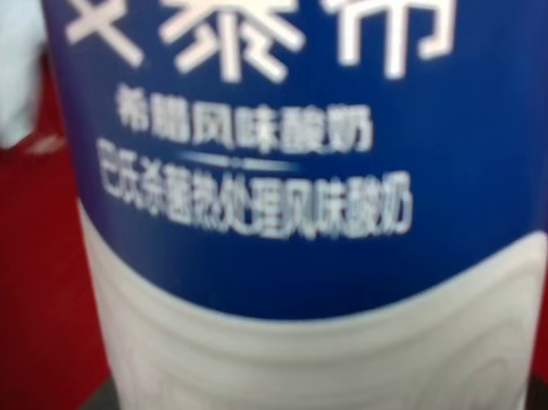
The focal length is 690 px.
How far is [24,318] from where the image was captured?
33.1cm

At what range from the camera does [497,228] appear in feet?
0.209

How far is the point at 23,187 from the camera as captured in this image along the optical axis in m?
0.337

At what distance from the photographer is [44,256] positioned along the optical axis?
33.3cm

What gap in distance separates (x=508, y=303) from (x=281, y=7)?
36mm

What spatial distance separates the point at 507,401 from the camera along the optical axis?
7.2 cm

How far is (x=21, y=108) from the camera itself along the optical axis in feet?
1.001

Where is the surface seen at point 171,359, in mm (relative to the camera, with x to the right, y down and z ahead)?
(-10, 15, 67)

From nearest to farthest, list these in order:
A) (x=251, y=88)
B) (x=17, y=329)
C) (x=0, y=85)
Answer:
(x=251, y=88)
(x=0, y=85)
(x=17, y=329)

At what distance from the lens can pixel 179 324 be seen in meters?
0.065

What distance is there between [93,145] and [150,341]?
0.065 feet

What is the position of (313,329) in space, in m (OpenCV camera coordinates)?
(0.003, 0.011, 0.062)

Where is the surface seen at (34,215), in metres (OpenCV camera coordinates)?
(-0.114, 0.005, 0.335)

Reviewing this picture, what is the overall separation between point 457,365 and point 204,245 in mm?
27

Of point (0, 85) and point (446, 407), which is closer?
point (446, 407)

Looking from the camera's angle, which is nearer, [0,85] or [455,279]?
[455,279]

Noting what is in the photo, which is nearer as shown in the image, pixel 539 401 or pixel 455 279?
pixel 455 279

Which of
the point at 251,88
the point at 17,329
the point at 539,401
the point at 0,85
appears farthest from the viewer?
the point at 17,329

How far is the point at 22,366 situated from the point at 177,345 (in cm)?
29.1

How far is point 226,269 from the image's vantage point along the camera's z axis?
61 mm

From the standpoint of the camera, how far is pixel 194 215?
0.197 feet
